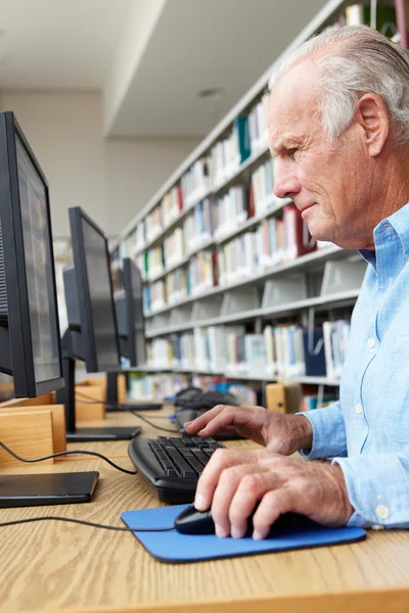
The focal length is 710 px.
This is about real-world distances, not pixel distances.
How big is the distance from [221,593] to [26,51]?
7.35m

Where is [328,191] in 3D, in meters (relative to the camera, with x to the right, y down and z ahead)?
(0.19, -0.18, 1.11)

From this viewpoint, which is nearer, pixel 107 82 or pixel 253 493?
pixel 253 493

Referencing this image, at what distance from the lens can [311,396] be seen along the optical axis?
3.34m

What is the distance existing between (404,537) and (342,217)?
59 centimetres

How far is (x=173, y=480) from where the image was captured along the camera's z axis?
0.82 meters

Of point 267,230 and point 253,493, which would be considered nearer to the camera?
point 253,493

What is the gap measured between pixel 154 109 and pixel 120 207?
1.29 meters

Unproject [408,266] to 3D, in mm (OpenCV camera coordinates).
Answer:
(274, -54, 953)

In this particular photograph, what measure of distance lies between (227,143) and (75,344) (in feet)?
9.46

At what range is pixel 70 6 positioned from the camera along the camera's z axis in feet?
20.7

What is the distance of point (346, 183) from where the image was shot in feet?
3.60

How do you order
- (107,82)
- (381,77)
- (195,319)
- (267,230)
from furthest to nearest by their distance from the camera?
(107,82)
(195,319)
(267,230)
(381,77)

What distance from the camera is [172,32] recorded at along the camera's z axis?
548 centimetres

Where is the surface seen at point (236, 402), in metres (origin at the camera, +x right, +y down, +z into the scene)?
(0.09, 0.27, 1.99)

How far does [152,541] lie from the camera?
63 cm

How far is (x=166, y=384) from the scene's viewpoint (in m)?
6.29

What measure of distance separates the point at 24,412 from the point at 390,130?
30.5 inches

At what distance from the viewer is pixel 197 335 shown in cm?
536

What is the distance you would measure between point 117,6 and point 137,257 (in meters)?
2.47

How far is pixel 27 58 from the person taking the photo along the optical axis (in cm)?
723

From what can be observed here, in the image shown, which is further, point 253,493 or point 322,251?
point 322,251

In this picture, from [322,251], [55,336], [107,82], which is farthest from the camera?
[107,82]
